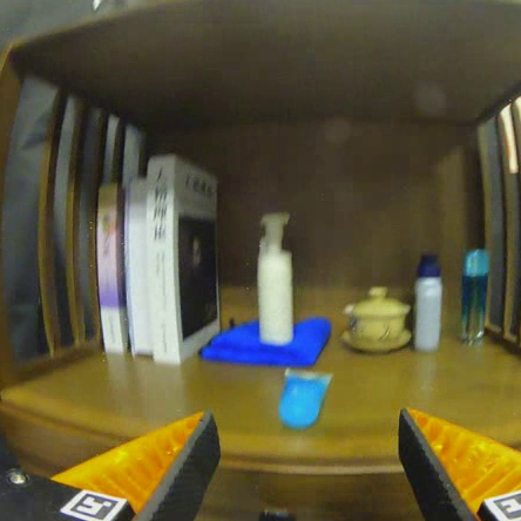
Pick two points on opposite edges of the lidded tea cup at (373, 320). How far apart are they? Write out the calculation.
True span ≈ 7.5 cm
Opposite edges: (346, 320), (407, 320)
Span in pixels = 407 - 346 = 61 px
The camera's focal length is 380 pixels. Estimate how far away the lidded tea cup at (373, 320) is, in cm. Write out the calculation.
Depth = focal length · true span / span in pixels = 380 · 7.5 / 61 = 46.7 cm
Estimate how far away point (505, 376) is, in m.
0.341
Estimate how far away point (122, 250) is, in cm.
43.1
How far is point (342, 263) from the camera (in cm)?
56.9
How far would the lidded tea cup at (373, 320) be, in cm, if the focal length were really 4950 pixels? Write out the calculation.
Depth = focal length · true span / span in pixels = 4950 · 7.5 / 61 = 608.6 cm
